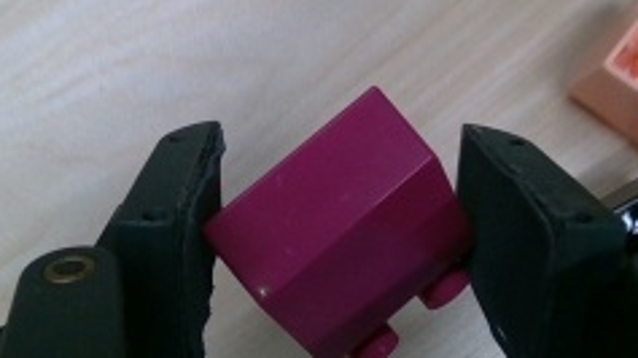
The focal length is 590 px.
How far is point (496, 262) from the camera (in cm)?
8.6
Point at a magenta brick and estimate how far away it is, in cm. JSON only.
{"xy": [340, 240], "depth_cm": 8.5}
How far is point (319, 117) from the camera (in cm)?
14.7
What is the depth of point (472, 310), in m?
0.137
